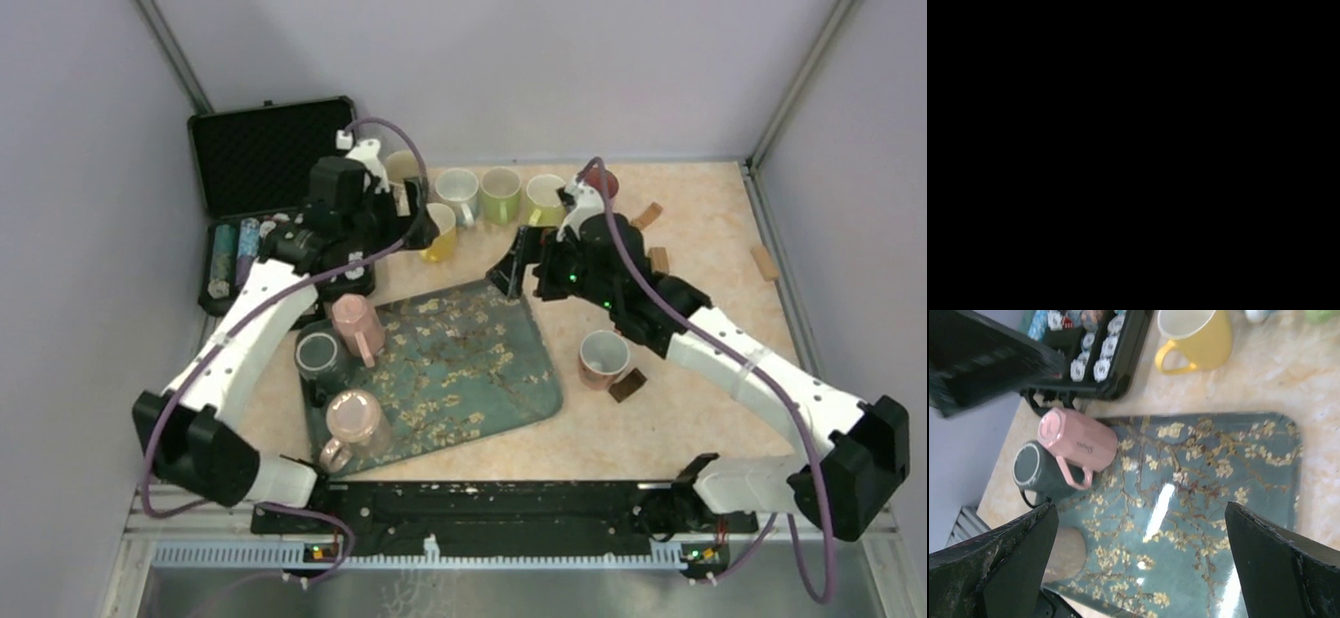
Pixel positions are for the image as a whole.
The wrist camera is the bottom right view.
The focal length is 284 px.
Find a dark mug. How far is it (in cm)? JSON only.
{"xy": [1038, 470], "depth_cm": 44.2}
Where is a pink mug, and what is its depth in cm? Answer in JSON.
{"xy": [1076, 441], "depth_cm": 41.2}
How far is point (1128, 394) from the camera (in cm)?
50.0
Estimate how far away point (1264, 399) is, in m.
0.376
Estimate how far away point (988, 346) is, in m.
0.175
